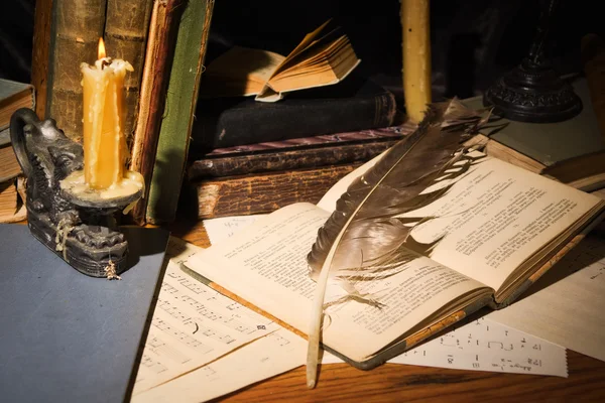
Please tell me the depth of the handwritten sheet music at (485,352) as seen from the camera. Give it in centimetres. Roughly is fine.
=> 85 centimeters
What distance separates the ornate metal candle holder at (69,200) from the camera in centimetres? Roughly is fine.
=> 82 centimeters
I want to know how far the quill feather at (381,208) is from the camera. Give it in centimetres. Roughly is fine.
=> 91 centimeters
What distance is the open book in background at (280,69) from the camera at in centimetres? Roughly is fine.
=> 101 centimeters
Tell me the distance between the open book in background at (280,69) and the quill feather at (381,208). Give it in centimetres. Roughly is fine.
=> 16 centimeters
